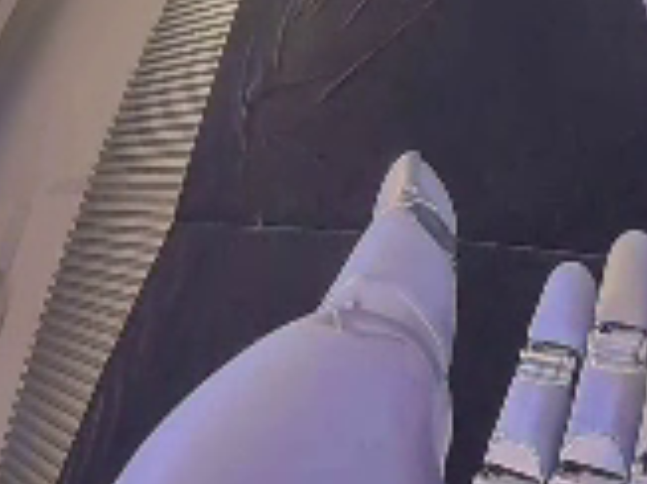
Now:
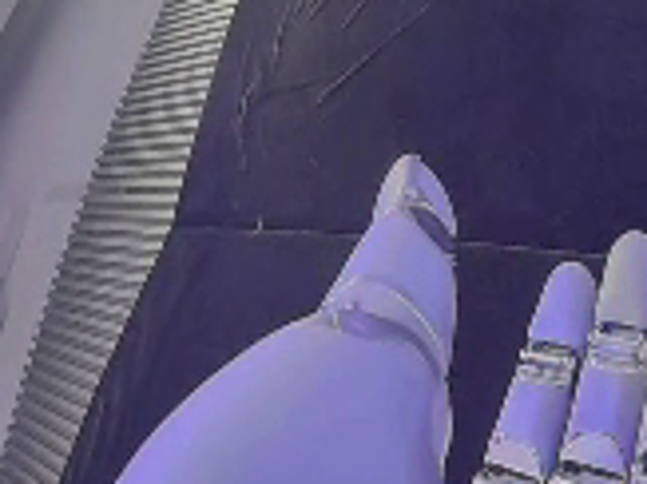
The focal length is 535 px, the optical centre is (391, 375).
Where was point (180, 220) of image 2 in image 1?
[181, 216]
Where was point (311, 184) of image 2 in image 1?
[312, 181]
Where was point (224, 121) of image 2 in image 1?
[226, 117]
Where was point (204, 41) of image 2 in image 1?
[206, 37]
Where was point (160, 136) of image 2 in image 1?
[162, 132]
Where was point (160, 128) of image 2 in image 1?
[162, 123]
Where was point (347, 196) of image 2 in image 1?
[348, 193]
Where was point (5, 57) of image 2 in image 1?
[8, 51]
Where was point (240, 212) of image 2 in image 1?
[241, 208]
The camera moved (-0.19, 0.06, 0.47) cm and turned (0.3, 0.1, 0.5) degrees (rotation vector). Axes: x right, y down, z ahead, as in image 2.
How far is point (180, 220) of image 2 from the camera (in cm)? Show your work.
In image 1: (181, 216)
Lens distortion: too large to triangulate
Depth ~ 113.4 cm
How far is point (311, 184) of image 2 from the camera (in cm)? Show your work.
In image 1: (312, 181)
Lens distortion: too large to triangulate
Depth ~ 95.7 cm
